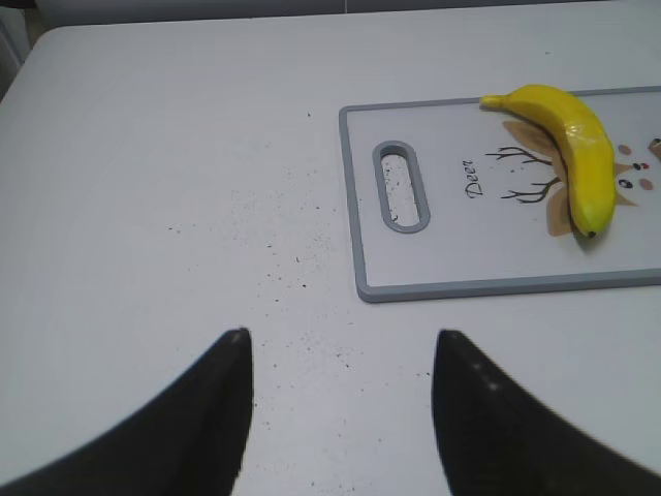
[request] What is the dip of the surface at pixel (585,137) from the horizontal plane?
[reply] 10 degrees
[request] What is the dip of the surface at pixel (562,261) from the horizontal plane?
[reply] 1 degree
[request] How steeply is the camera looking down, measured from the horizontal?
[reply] 53 degrees
